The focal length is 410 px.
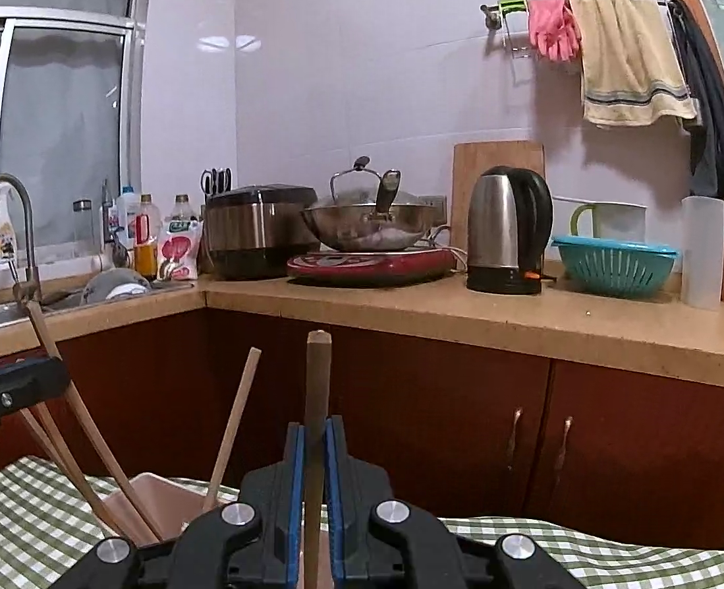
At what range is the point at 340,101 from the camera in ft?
4.145

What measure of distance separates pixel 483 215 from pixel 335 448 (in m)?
0.701

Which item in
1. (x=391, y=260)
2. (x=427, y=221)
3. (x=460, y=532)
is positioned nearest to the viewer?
(x=460, y=532)

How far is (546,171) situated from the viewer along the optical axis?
3.108 feet

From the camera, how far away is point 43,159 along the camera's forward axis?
1.079 metres

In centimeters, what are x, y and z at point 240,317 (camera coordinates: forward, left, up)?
(82.0, 25.4, -4.6)

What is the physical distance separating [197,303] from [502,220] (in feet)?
2.155

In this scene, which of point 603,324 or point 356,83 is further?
point 356,83

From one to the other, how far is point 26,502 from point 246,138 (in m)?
1.516

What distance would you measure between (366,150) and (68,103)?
1167 millimetres

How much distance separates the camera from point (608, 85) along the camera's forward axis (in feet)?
2.446

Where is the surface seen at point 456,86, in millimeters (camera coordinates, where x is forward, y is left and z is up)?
(1041, -285, 601)

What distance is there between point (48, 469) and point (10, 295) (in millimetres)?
802

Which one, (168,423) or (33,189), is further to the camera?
(33,189)

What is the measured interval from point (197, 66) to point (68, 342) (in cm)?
130.6

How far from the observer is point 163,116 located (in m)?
1.296

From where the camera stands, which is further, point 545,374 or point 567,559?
point 545,374

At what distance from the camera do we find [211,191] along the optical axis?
3.787 feet

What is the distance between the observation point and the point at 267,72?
1.429m

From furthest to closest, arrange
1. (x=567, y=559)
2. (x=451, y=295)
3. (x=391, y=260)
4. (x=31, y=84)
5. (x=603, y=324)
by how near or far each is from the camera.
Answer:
(x=31, y=84), (x=391, y=260), (x=451, y=295), (x=603, y=324), (x=567, y=559)

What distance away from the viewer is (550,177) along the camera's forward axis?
94.6 cm

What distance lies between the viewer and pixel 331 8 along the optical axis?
1215mm

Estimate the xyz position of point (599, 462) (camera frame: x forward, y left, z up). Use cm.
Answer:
(44.6, -33.1, -21.3)
